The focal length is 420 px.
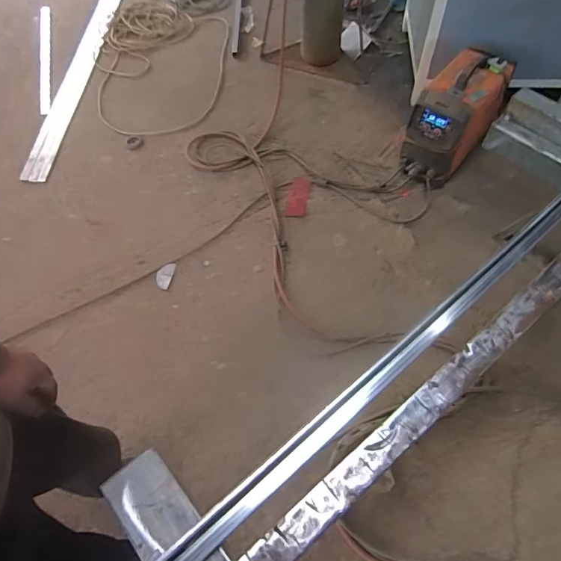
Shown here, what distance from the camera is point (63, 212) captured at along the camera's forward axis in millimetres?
1828

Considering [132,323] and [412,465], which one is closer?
[412,465]

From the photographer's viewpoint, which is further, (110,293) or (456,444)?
(110,293)

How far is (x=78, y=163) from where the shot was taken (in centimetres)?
198.3

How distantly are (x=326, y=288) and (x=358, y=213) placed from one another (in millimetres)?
378

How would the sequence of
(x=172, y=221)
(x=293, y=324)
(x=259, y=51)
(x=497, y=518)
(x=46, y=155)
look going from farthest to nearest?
(x=259, y=51) → (x=46, y=155) → (x=172, y=221) → (x=293, y=324) → (x=497, y=518)

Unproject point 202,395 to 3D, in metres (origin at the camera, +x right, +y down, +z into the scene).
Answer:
(-0.254, 0.377, 1.364)

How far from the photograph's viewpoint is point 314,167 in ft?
6.290

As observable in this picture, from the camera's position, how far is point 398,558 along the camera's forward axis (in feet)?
3.663

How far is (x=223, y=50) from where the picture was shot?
2289mm

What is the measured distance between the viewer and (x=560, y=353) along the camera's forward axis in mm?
1422

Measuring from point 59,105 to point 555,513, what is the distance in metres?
2.698

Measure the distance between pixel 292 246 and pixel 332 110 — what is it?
33.45 inches

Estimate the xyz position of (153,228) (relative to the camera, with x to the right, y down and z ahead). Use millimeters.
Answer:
(-529, -215, 1745)

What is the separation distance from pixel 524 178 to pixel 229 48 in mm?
1668

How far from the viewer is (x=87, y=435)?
0.866m

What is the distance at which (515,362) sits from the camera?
1.387 metres

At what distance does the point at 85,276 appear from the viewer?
1.649 m

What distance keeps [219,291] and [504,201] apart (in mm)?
1227

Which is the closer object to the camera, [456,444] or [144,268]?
[456,444]

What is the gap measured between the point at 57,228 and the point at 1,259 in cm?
24.5

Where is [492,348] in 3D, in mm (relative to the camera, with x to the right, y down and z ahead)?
(347, 111, 677)

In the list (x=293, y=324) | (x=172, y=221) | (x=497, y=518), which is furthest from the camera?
(x=172, y=221)
